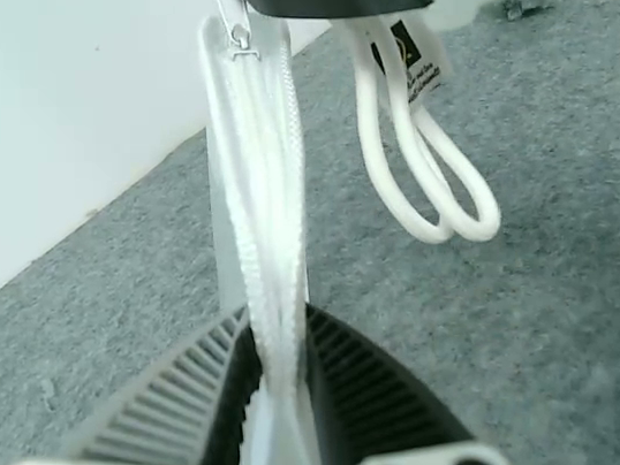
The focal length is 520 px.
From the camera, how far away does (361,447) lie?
0.08 metres

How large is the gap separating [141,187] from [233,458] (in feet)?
1.30

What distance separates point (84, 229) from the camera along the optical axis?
43.5 centimetres

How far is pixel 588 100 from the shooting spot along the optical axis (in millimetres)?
369

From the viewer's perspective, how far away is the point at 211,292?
1.126 ft

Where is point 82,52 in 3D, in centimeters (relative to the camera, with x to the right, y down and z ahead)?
(-20.5, -16.3, 46.9)

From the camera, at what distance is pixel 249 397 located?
0.10m

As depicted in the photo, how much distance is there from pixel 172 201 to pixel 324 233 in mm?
146

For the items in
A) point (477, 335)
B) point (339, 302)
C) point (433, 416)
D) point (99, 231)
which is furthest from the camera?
point (99, 231)

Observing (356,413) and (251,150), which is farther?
(251,150)

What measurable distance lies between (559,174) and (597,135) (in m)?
0.04

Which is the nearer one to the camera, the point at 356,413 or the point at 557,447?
the point at 356,413

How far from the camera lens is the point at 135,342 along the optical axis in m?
0.33

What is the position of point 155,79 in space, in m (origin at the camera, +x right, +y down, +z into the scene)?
(-0.158, -0.156, 0.530)

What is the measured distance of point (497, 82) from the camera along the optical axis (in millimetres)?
412

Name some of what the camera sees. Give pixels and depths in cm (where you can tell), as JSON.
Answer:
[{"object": "metal slider", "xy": [232, 28]}, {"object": "zipper teeth", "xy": [264, 218], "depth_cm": 12.5}]

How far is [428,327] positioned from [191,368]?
206mm

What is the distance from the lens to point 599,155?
331mm
